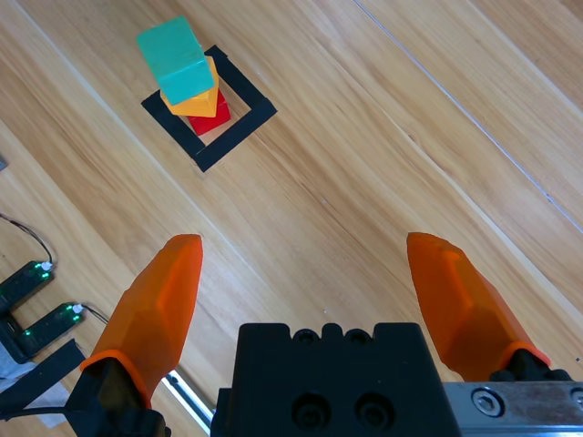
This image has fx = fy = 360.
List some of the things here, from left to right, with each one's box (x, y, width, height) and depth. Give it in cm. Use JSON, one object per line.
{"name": "teal cube", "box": [137, 15, 77, 90], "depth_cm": 25.7}
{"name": "black square tape outline", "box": [142, 46, 135, 126], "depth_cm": 38.0}
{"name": "orange cube", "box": [160, 56, 60, 61], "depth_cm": 30.8}
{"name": "red cube", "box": [188, 90, 42, 46], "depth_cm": 36.4}

